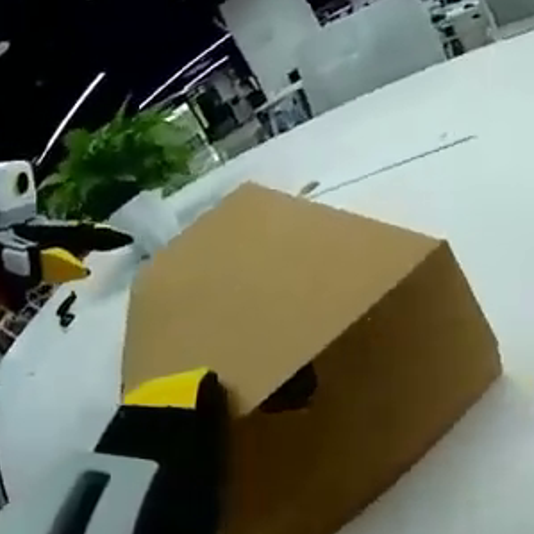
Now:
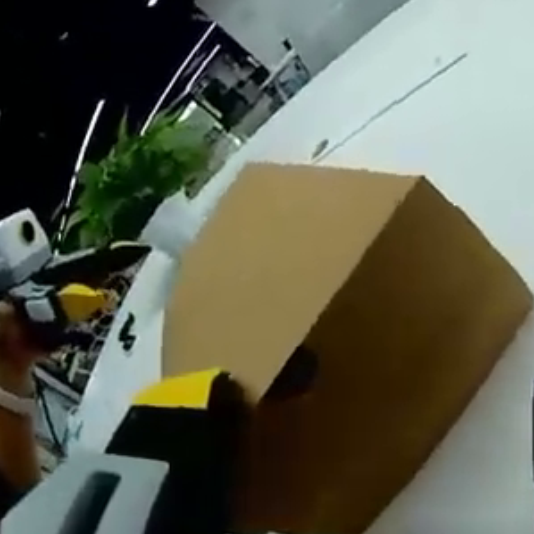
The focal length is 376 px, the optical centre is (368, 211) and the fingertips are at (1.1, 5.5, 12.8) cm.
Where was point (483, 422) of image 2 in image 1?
[441, 466]
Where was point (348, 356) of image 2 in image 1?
[346, 382]
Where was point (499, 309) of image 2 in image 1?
[476, 370]
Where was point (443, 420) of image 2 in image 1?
[404, 459]
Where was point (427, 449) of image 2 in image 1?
[387, 483]
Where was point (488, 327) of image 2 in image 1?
[463, 383]
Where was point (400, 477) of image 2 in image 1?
[357, 505]
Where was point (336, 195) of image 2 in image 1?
[349, 236]
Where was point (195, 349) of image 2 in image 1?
[171, 348]
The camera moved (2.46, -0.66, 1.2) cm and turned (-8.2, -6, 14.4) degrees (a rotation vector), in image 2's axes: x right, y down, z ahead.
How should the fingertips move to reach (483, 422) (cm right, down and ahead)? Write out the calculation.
Match in image 1: (441, 466)
Lens distortion: too large to triangulate
Depth by eye ~ 14.2 cm
Right of the camera ~ 5.1 cm
Down from the camera ~ 9.3 cm
Offset = (right, down, depth) - fingertips = (5.1, 9.3, 14.2) - (1.1, 5.5, 12.8) = (4.0, 3.8, 1.4) cm
Is that point where the fingertips would close? no
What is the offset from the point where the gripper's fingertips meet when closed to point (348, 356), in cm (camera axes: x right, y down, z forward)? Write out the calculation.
Match in image 1: (346, 382)
Lens distortion: large, but it mostly cancels out here
With the camera's turn undone = (346, 382) rotated by (8.2, 6, -14.4) degrees = (420, 317)
Disparity in x = 420 - 348 = 72 px
Pixels from centre = 420 - 368 = 52 px
Depth = (focal length * move right - pixels from centre * move ahead) / disparity = (376 * 2.46 - 52 * 1.2) / 72 = (924.96 - 62.4) / 72 = 862.56 / 72 = 12.0 cm
Right of the camera ~ -0.6 cm
Down from the camera ~ 4.9 cm
Offset = (right, down, depth) - fingertips = (-0.6, 4.9, 12.0) - (1.1, 5.5, 12.8) = (-1.7, -0.6, -0.8) cm
Is that point where the fingertips would close? yes
